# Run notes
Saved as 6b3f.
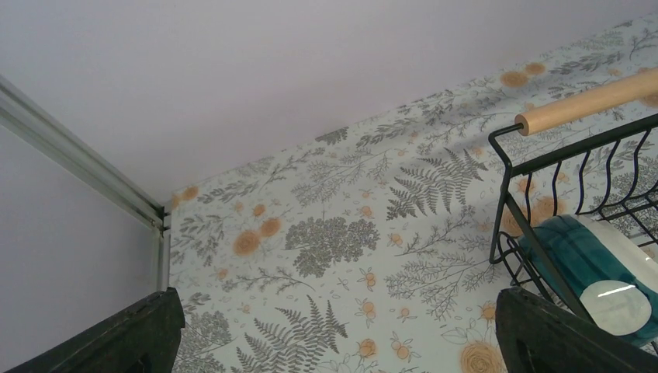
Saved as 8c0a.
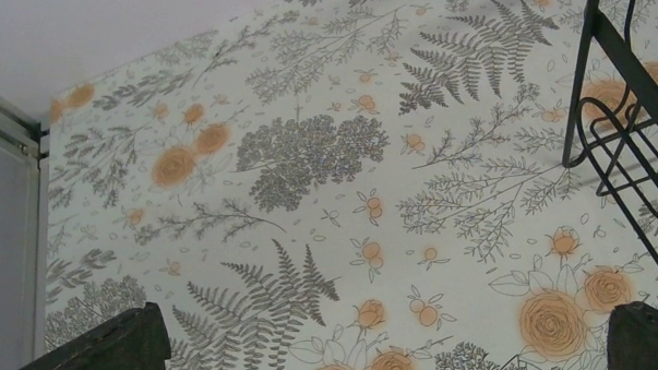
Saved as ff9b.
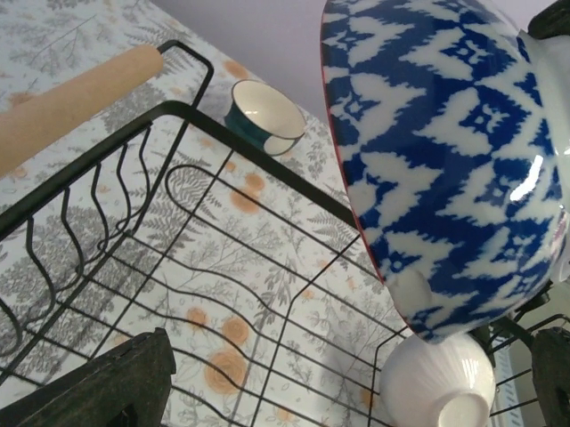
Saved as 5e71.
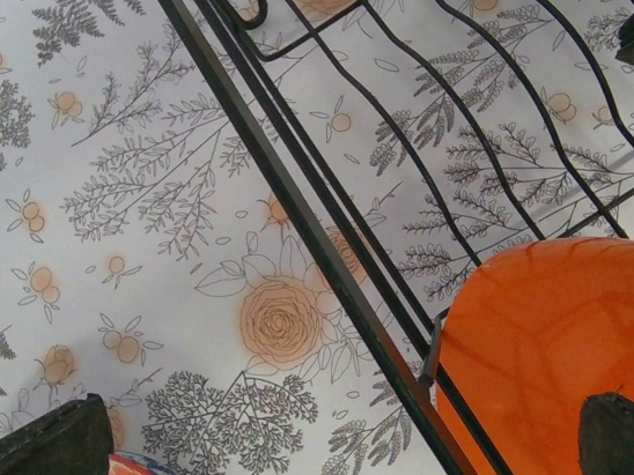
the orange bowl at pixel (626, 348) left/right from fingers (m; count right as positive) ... 0.070
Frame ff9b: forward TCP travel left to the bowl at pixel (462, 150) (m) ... 0.006
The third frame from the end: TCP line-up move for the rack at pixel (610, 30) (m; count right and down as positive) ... 0.098, -0.036
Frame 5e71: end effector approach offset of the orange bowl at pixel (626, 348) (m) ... 0.028
